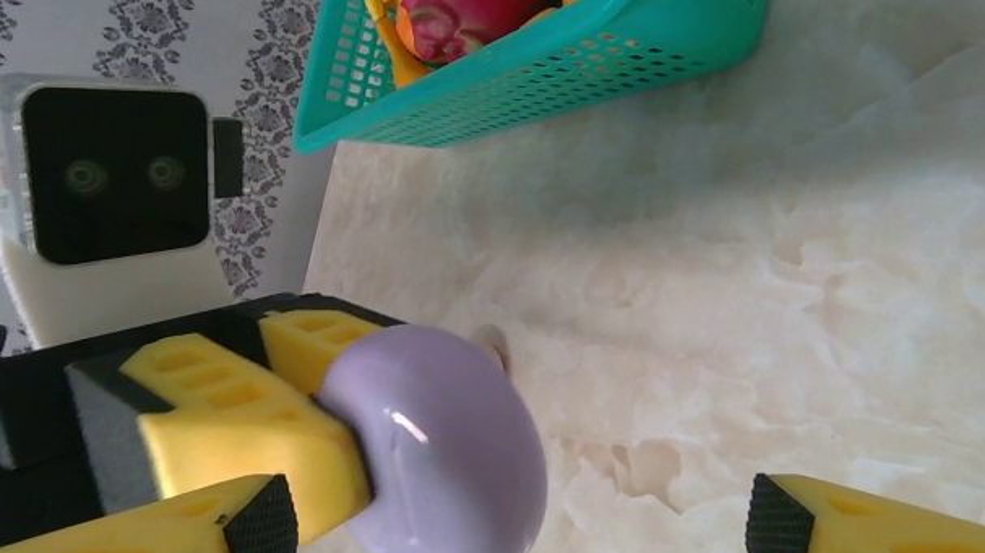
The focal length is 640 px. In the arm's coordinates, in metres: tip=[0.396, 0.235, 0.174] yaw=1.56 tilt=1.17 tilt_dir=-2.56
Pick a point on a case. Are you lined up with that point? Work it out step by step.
Case: at (447, 462)
Going straight down, the gripper lands at: (962, 524)
Gap right in the picture: about -0.011 m
Gap up in the picture: about 0.007 m
Picture right, in the arm's axes = (cos(yaw), sin(yaw)) = (cos(1.56), sin(1.56)) = (0.011, 1.000)
Picture up, in the arm's axes = (-sin(yaw), cos(yaw)) = (-1.000, 0.011)
Move = gap right * picture right + gap up * picture up = -0.011 * (0.011, 1.000) + 0.007 * (-1.000, 0.011) = (-0.007, -0.011) m
New position = tip + move = (0.396, 0.235) + (-0.007, -0.011) = (0.389, 0.224) m
Length of the move = sqrt((-0.007)^2 + (-0.011)^2) = 0.013 m
Lined up (within 0.02 m)? 0.013 < 0.02, so yes
